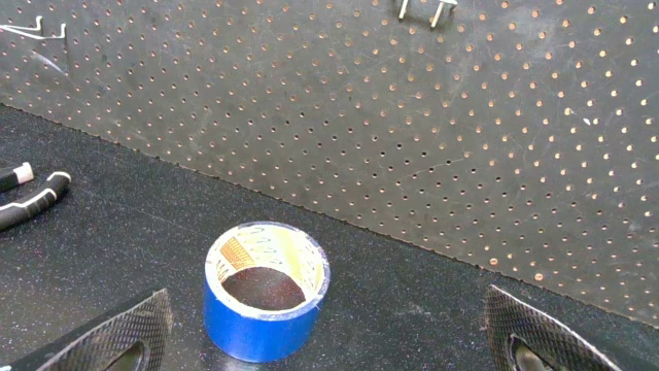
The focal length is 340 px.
- Is less or more of the pegboard at (460,133) found on the photo's left half than on its right half?
- less
- To get the tape roll at (266,261) farther from the gripper, should someone slide it left or right in the camera image?
- left
